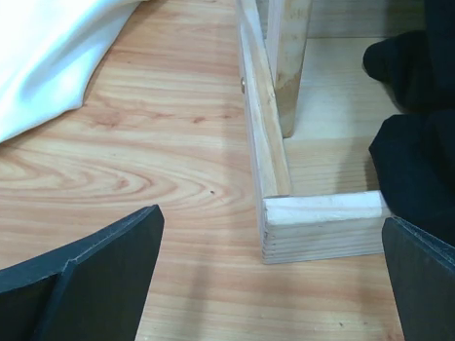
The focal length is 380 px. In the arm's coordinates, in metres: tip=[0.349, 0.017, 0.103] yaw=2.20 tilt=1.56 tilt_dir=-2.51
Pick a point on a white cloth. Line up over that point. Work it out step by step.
White cloth: at (41, 14)
Going straight down, the gripper lands at: (263, 304)
Error right in the picture ≈ -0.195 m
Error up in the picture ≈ 0.213 m
Picture right, in the arm's axes = (cos(yaw), sin(yaw)) = (cos(2.20), sin(2.20)) = (-0.589, 0.808)
Picture up, in the arm's axes = (-sin(yaw), cos(yaw)) = (-0.808, -0.589)
Move = error right * picture right + error up * picture up = -0.195 * (-0.589, 0.808) + 0.213 * (-0.808, -0.589) = (-0.057, -0.283) m
Goal = tip + move = (0.349, 0.017) + (-0.057, -0.283) = (0.292, -0.266) m
Distance to move = sqrt((-0.057)^2 + (-0.283)^2) = 0.289 m
Lined up before the move (within 0.02 m)? 0.289 >= 0.02, so no
